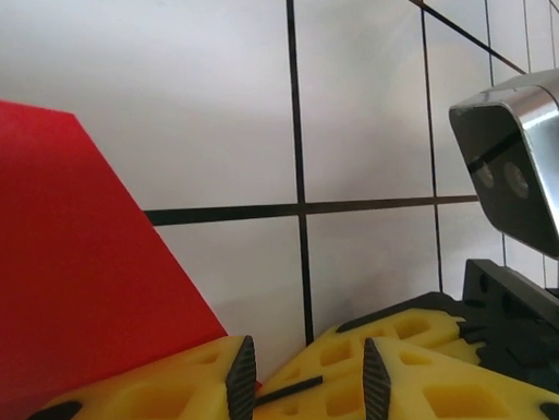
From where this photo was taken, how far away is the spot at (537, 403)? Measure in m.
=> 0.06 m
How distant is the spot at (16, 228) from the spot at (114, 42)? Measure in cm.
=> 5 cm
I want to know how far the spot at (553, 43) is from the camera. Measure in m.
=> 0.42 m
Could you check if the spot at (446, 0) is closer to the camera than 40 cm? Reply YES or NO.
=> YES
